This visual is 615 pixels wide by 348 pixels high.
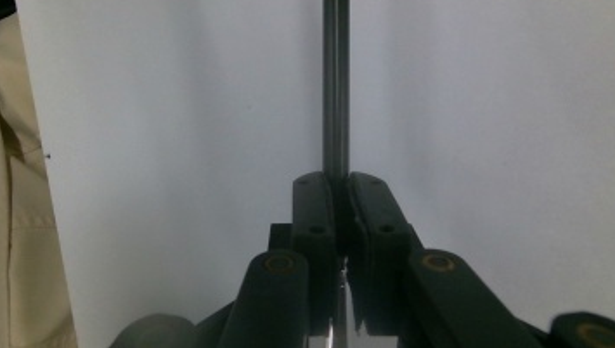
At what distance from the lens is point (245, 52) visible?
0.149m

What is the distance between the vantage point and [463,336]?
0.050 m

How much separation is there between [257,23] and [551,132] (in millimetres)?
116

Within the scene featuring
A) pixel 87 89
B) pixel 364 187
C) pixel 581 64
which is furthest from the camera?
pixel 87 89

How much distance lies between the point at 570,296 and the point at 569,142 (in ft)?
0.176

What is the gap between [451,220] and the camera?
136 mm

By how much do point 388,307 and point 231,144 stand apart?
96 millimetres

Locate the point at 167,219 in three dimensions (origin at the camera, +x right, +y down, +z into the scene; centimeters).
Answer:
(-5.6, 1.8, 15.0)

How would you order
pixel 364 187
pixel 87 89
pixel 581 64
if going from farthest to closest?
1. pixel 87 89
2. pixel 581 64
3. pixel 364 187

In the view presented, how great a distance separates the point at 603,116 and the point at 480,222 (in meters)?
0.055

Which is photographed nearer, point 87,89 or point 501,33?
point 501,33

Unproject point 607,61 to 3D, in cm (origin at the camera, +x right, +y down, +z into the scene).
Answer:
(10.4, -3.9, 13.2)

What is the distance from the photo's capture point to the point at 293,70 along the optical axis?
146mm

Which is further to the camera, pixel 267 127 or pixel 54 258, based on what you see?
pixel 54 258

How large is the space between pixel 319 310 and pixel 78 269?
0.416 feet

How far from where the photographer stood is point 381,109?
0.462 feet

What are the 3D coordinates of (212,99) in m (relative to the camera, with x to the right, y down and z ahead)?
(-0.038, -0.029, 0.149)

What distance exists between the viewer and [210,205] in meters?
0.148

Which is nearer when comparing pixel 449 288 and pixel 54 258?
pixel 449 288

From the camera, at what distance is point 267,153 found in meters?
0.146

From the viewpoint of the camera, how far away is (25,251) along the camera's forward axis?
0.713 ft

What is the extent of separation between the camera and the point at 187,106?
5.93 inches

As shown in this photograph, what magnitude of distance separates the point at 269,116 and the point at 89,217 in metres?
0.086
